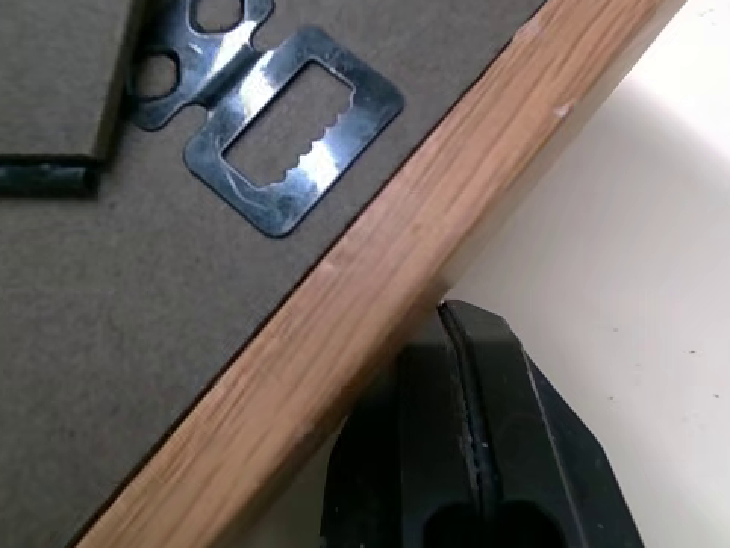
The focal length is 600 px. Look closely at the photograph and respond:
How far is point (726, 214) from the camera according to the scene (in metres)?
0.136

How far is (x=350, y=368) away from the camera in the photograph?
2.45 inches

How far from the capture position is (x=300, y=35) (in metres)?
0.074

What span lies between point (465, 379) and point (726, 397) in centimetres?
7.8

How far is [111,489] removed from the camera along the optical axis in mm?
62

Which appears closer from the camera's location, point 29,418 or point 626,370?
point 29,418

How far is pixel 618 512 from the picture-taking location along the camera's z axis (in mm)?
63

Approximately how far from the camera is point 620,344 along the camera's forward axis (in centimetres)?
11.7

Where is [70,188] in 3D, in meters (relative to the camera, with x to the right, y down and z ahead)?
(-0.033, -0.010, 0.067)

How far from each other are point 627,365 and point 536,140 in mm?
68

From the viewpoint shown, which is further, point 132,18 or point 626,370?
point 626,370

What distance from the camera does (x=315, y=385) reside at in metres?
0.061

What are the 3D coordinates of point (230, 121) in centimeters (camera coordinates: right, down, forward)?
(-1.6, -1.8, 7.1)

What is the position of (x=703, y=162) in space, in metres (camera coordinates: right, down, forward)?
(0.082, -0.027, 0.141)

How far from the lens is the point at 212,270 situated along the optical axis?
0.066 metres

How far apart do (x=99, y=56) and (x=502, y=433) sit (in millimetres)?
63

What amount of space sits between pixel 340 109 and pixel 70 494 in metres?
0.051

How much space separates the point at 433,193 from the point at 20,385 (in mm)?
48

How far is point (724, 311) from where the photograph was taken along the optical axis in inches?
4.91

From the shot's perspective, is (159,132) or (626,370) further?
(626,370)

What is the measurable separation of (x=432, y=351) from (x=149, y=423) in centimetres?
3.2
